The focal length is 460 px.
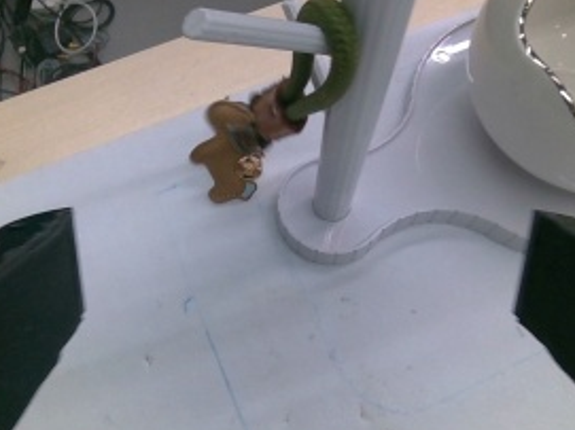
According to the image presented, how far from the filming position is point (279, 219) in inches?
9.78

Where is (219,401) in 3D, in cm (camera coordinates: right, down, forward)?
(-3.3, 9.1, 22.4)

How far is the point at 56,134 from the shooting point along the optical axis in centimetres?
30.3

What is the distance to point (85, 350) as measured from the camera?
23.1 centimetres

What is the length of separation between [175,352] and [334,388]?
0.08 metres

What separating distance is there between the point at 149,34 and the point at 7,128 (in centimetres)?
94.7

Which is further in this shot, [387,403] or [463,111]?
[463,111]

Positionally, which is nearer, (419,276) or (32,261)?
(32,261)

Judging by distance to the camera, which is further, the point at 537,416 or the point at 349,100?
the point at 537,416

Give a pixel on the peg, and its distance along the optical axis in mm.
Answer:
(238,30), 106 mm

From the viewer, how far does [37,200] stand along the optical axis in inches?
10.39

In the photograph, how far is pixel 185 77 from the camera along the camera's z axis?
1.059 feet

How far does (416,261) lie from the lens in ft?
0.83

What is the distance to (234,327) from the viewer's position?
23.7cm

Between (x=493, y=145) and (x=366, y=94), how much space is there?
0.14m

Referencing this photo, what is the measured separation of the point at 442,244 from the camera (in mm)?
257

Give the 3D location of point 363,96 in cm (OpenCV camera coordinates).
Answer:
(2.4, -3.9, 15.1)

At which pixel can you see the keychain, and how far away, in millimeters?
[270, 126], 172 millimeters

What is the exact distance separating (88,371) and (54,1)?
1236mm
